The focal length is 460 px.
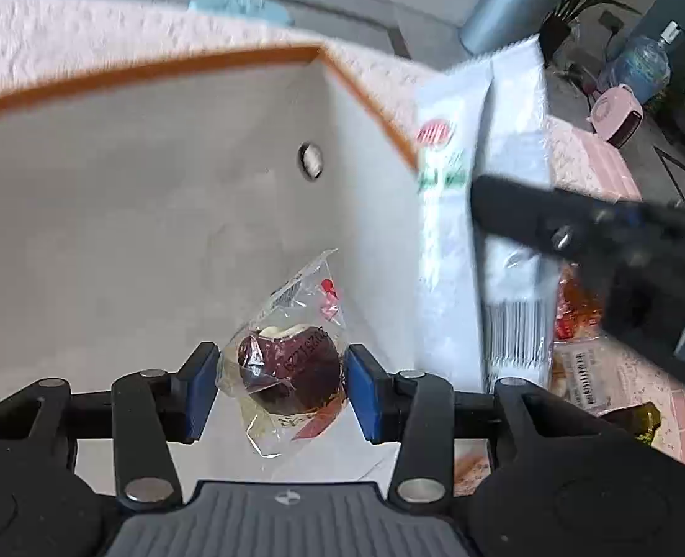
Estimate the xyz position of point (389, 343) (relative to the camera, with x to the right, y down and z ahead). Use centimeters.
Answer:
(2.9, 3.9, 28.1)

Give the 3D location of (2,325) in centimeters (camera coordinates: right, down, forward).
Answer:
(-18.4, 2.9, 20.3)

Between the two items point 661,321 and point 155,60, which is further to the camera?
point 155,60

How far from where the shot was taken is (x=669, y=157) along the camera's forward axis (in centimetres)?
202.3

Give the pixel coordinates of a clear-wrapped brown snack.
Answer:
[288, 367]

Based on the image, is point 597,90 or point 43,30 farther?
point 597,90

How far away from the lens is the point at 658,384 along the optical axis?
40.4cm

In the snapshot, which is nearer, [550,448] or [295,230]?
[550,448]

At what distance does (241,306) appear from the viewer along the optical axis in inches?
10.50

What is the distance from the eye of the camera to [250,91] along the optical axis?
0.784ft

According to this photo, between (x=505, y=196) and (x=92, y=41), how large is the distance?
38.9 cm

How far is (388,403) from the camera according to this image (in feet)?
0.350

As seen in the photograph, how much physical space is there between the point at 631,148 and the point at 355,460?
2124mm

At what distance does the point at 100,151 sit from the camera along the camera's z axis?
212 millimetres

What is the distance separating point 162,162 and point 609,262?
0.781ft

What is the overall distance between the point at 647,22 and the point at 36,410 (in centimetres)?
279.2

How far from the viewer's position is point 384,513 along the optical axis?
6.0 cm

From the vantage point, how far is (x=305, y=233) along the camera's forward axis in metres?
0.310
